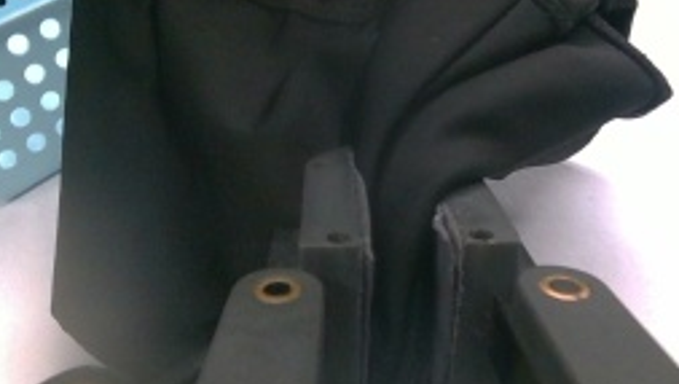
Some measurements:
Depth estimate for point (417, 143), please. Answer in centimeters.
10.6
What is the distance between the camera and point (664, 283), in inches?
8.1
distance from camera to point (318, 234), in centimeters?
8.4
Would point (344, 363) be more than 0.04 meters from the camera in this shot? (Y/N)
Y
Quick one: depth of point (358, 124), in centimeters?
13.0
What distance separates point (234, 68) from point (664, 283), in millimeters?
163
